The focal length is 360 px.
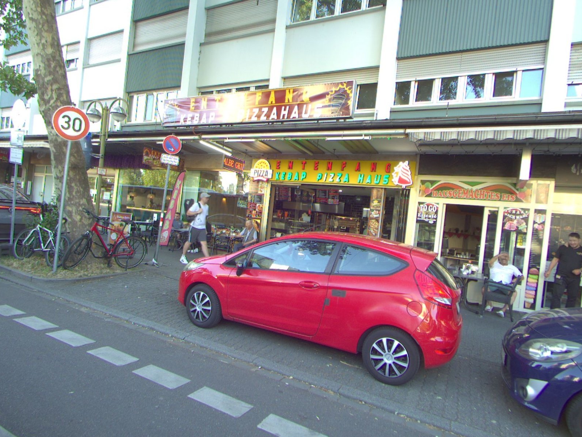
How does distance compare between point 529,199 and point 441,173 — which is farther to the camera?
point 441,173

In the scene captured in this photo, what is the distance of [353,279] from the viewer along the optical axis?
4.01m

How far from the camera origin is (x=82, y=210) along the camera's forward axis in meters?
7.06

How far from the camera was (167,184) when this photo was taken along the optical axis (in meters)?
21.2

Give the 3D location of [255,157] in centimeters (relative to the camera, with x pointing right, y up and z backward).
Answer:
(-116, 190, -1161)

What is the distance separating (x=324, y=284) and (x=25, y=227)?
26.5 feet

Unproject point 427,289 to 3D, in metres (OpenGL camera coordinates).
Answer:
(1.42, -0.71, -3.77)

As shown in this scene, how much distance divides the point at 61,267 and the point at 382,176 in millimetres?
7679

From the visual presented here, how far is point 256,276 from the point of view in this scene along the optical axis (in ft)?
14.6

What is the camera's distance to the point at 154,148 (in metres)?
11.7

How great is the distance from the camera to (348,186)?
10.1 meters

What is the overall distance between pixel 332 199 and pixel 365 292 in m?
10.1

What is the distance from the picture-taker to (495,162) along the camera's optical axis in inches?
335

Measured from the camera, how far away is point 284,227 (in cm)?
1481

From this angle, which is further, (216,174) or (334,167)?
(216,174)

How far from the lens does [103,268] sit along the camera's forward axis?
23.7 feet

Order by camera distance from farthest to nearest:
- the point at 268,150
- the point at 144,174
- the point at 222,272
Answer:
1. the point at 144,174
2. the point at 268,150
3. the point at 222,272

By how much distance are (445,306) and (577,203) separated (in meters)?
6.81

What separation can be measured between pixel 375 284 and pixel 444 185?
6.02 meters

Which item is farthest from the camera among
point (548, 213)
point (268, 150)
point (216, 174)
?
point (216, 174)

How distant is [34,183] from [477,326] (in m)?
20.6

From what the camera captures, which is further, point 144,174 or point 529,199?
point 144,174

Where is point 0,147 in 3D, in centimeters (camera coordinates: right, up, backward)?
(-1262, 298, -1519)
